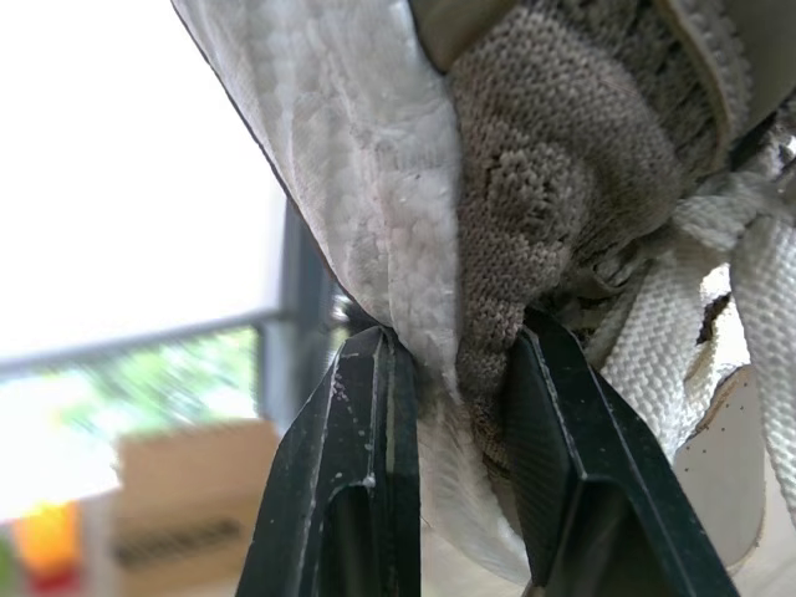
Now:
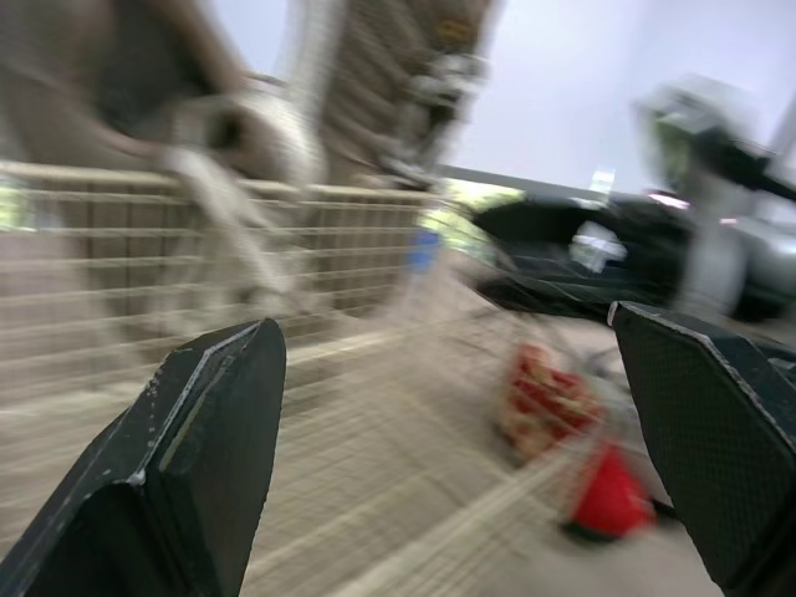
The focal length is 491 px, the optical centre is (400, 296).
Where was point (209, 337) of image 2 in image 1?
on the gripper
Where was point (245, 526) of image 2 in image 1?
on the gripper
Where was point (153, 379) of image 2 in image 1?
on the gripper
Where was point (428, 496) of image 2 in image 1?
out of view
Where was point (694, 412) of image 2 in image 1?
on the gripper
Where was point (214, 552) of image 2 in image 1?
on the gripper
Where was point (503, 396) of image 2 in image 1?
out of view
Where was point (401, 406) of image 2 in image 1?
out of view
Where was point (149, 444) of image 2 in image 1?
on the gripper
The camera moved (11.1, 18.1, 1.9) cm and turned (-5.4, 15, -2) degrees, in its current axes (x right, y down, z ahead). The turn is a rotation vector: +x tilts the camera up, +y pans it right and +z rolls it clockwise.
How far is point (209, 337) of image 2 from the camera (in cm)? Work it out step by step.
Match in image 1: it moves with the camera, so can't triangulate
Estimated depth ≈ 7.9 cm
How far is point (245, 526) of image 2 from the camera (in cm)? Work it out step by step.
Match in image 1: it moves with the camera, so can't triangulate
Estimated depth ≈ 7.2 cm
